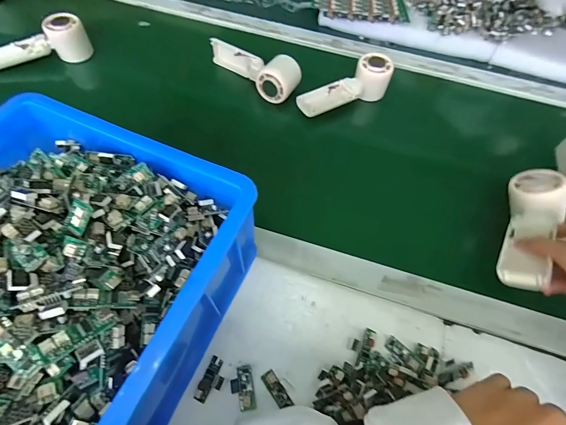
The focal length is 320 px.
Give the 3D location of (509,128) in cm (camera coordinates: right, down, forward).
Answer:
(50.0, -18.6, 70.1)

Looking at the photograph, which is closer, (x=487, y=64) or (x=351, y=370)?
(x=351, y=370)

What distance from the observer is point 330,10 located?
1.903ft

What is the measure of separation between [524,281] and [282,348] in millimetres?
252

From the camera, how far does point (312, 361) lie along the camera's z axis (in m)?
0.317

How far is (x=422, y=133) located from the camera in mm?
797

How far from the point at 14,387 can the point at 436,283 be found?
387 millimetres

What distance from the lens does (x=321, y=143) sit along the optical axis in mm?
560

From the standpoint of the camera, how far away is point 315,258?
1.274ft

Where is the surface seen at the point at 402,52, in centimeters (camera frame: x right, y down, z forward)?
(22.4, -29.9, 59.5)

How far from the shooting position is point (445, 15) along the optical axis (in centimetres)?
58.2

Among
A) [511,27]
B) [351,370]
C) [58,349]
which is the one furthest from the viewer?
[511,27]

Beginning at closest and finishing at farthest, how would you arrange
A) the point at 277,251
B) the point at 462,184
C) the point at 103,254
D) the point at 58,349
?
the point at 58,349
the point at 103,254
the point at 277,251
the point at 462,184

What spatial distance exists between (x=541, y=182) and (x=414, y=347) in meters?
0.250

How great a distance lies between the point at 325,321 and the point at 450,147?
0.632 m

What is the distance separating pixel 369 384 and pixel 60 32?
26.13 inches

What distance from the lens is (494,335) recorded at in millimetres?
340

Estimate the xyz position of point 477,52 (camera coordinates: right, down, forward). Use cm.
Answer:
(35.8, -29.3, 58.6)

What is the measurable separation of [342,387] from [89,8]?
2.465 feet

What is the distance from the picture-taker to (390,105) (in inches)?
31.47

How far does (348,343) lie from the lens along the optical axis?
1.063 feet

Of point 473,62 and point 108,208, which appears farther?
point 473,62

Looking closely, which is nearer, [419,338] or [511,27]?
[419,338]
